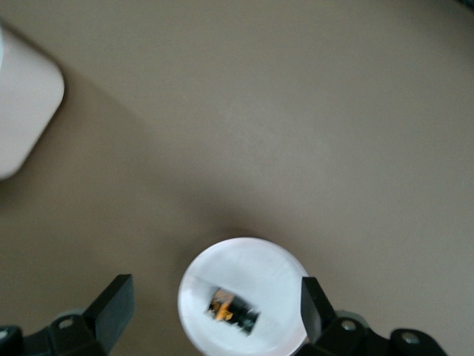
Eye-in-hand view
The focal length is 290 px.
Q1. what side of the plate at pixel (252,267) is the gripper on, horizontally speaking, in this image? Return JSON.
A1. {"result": "left"}

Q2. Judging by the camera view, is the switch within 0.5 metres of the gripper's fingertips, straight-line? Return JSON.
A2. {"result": true}

